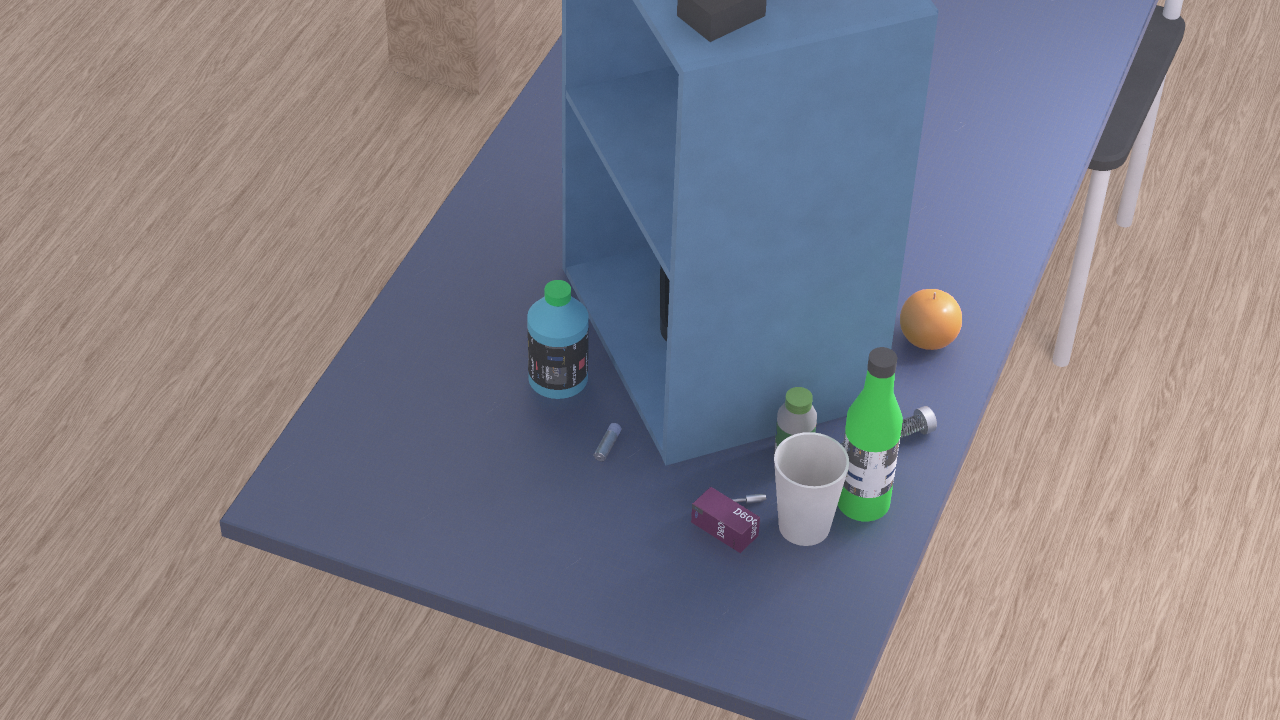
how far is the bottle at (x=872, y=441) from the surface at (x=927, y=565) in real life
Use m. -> Roughly 1.15 m
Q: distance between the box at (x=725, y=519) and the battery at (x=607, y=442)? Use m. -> Roughly 0.18 m
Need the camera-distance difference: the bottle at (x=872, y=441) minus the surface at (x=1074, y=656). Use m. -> Roughly -1.00 m
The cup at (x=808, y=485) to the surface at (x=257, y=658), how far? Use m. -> Roughly 1.19 m
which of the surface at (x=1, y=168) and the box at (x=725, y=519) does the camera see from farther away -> The surface at (x=1, y=168)
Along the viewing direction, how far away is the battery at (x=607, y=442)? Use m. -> Roughly 2.71 m
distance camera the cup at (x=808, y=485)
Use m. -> Roughly 2.64 m
